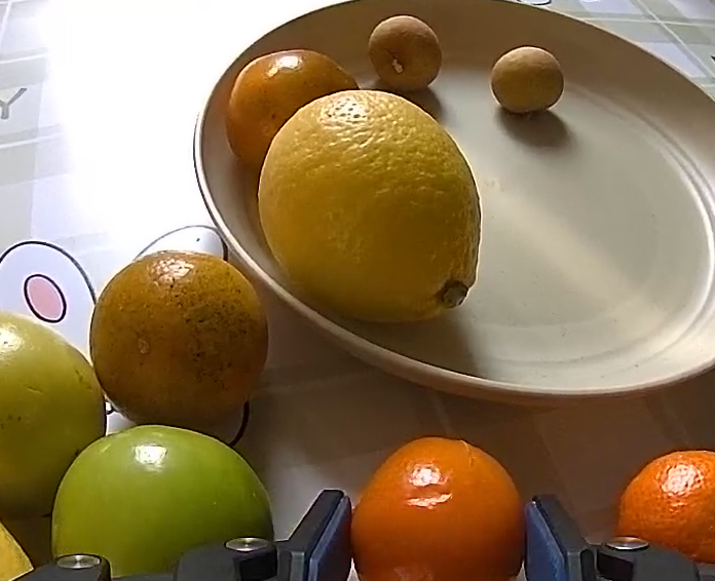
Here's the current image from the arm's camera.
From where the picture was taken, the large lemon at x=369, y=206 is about 173 millimeters away.
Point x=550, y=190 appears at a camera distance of 250 millimeters.
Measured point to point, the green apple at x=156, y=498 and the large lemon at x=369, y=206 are 80 millimeters apart.
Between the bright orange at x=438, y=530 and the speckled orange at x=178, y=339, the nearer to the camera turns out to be the bright orange.
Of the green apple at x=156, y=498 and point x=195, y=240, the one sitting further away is point x=195, y=240.
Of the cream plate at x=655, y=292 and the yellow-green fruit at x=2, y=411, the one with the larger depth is the cream plate.
